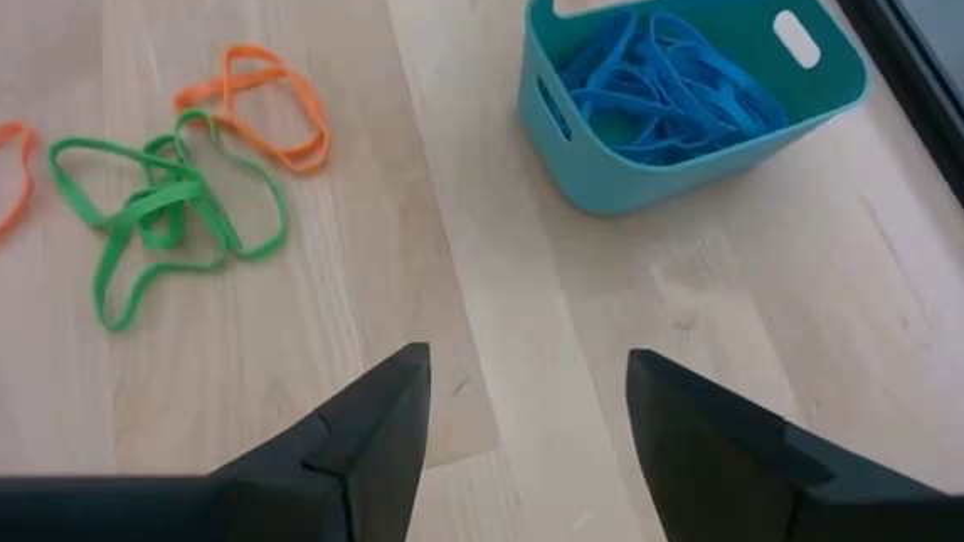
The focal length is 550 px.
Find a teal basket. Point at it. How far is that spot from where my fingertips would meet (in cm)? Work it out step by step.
Where the fingertips would meet: pixel (533, 365), depth ≈ 10.9 cm
Teal basket: pixel (608, 184), depth ≈ 22.9 cm
Ahead = object depth - fingertip depth = 22.9 - 10.9 = 12.0 cm
Right of the fingertips ≈ 4.3 cm
Down from the fingertips ≈ -5.5 cm
Straight-line distance = √(ahead² + right² + down²) = √(12.0² + 4.3² + (-5.5)²) = 13.9 cm
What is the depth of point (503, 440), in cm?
22.2
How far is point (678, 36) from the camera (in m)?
0.281
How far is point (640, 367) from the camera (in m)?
0.097
